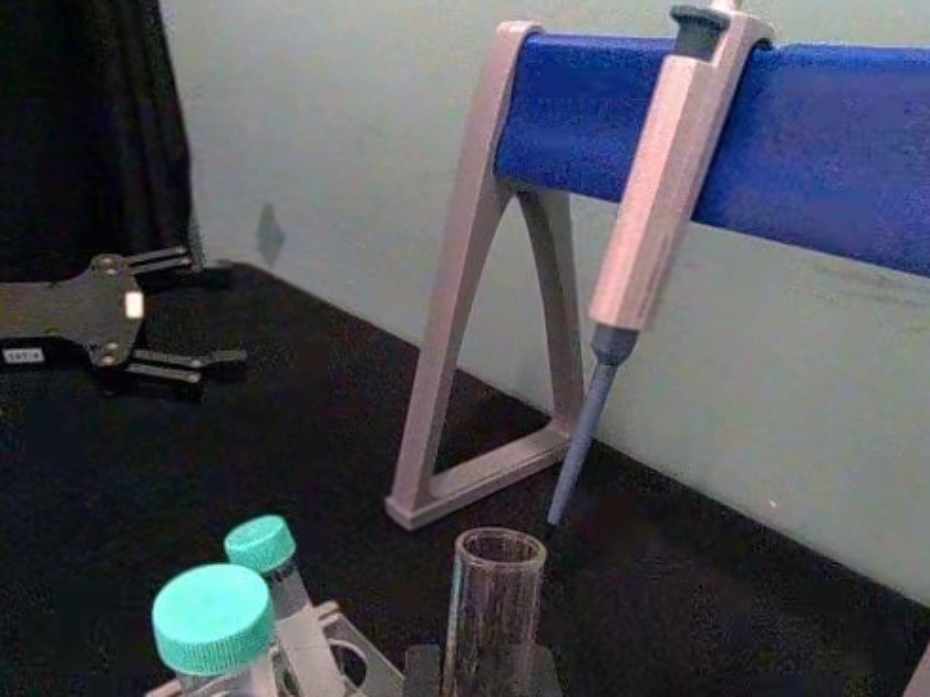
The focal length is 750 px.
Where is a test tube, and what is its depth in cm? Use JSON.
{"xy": [506, 622], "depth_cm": 13.7}
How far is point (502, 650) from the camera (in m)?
0.14
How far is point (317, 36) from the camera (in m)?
0.67
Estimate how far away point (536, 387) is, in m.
0.60
